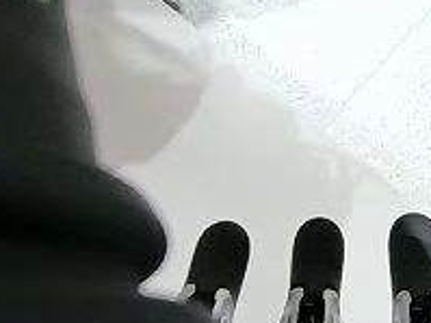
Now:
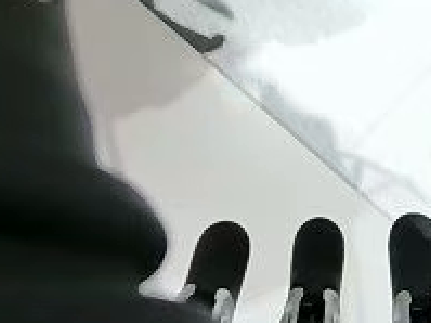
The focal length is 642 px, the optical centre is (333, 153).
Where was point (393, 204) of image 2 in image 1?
[380, 165]
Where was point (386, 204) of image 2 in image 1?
[374, 165]
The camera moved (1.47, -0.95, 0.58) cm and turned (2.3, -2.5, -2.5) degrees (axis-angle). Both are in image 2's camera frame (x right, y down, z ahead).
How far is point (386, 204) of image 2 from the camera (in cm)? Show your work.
Same point in image 1: (374, 165)
Lens distortion: small
With the camera's turn undone = (374, 165) rotated by (-2.3, 2.5, 2.5) degrees = (401, 193)
Shift in x = 401 - 386 = 15 px
Pixels from centre = 401 - 333 = 68 px
Depth = (focal length · move right - pixels from centre · move ahead) / shift = (642 · 1.47 - 68 · 0.58) / 15 = (943.74 - 39.44) / 15 = 904.3 / 15 = 60.3 cm
